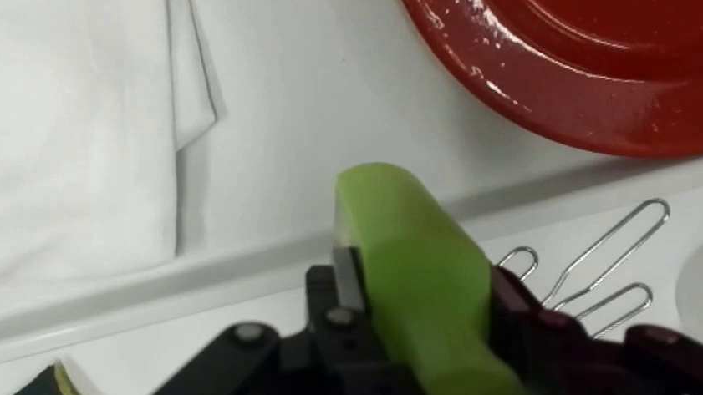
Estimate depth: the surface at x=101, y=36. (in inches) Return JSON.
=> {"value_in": 10.4}
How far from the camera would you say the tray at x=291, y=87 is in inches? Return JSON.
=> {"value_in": 11.5}
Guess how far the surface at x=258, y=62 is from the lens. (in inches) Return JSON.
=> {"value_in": 11.3}
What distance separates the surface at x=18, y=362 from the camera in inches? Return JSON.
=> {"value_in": 13.0}
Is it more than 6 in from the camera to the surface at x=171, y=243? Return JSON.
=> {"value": true}
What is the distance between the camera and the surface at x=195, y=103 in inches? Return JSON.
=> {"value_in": 11.1}
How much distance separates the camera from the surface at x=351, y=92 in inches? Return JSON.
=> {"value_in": 11.5}
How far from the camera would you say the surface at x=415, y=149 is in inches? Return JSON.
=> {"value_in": 11.9}
